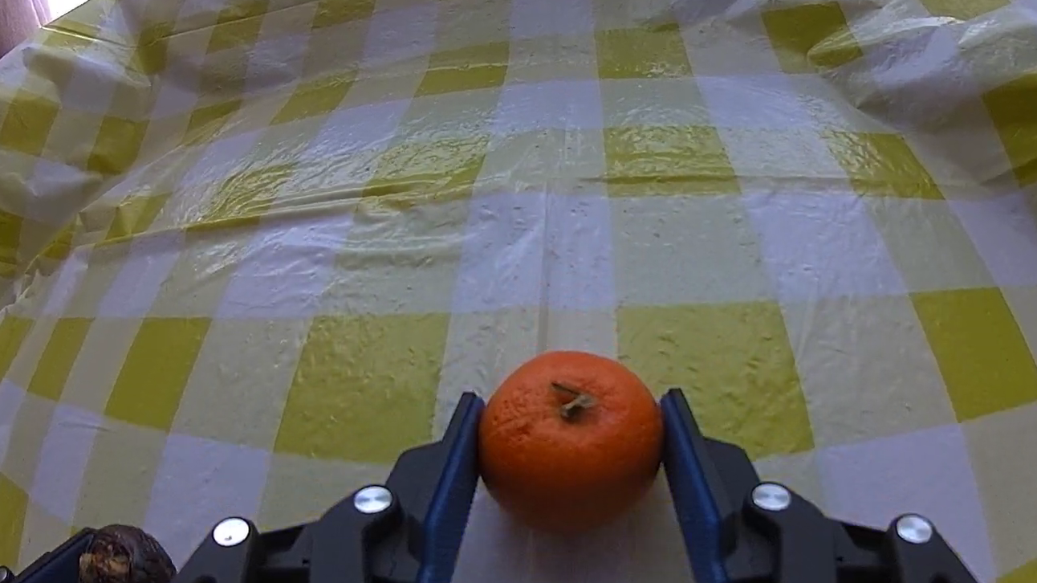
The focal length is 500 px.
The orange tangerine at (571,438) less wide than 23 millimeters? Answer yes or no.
No
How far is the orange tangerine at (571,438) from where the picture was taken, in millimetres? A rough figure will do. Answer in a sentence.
From the viewpoint of this photo, the orange tangerine at (571,438) is 98 millimeters away.
